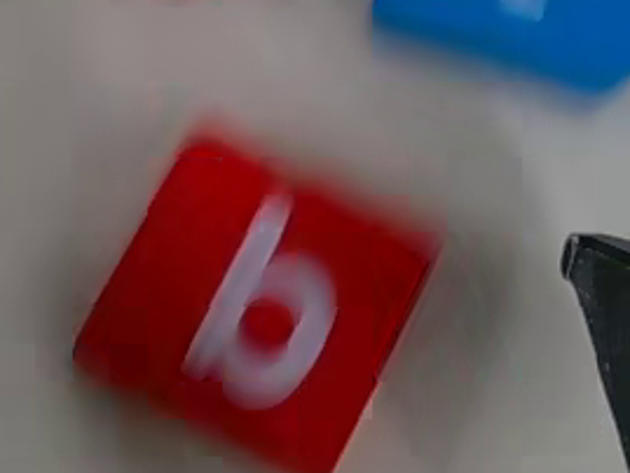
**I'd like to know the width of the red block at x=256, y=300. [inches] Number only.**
1.3

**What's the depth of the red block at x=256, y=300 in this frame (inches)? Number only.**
4.3

